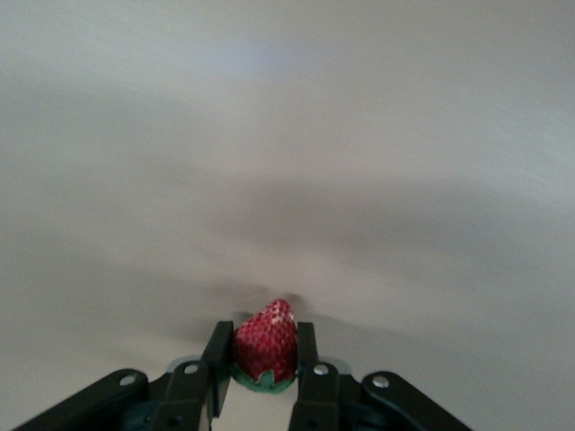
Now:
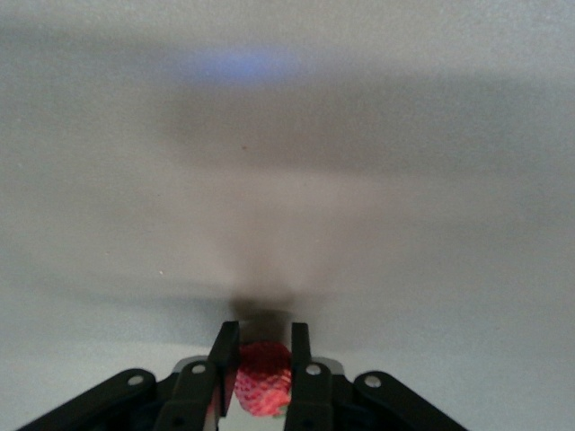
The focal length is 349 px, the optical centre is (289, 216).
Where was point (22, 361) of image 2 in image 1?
out of view
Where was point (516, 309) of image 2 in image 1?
out of view
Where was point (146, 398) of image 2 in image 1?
on the gripper
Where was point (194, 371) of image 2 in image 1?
on the gripper
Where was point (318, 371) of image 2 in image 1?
on the gripper
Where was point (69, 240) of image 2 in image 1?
out of view
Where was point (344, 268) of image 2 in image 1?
out of view
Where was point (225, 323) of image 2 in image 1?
on the gripper
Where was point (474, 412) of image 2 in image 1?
out of view
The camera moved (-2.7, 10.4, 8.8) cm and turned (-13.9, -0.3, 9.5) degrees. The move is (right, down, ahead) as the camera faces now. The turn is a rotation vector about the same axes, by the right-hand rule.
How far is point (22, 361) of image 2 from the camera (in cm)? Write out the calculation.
Match in image 1: out of view, so can't triangulate
Estimated depth ≈ 17.1 cm
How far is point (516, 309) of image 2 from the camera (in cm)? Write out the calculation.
Match in image 1: out of view, so can't triangulate
Estimated depth ≈ 16.4 cm
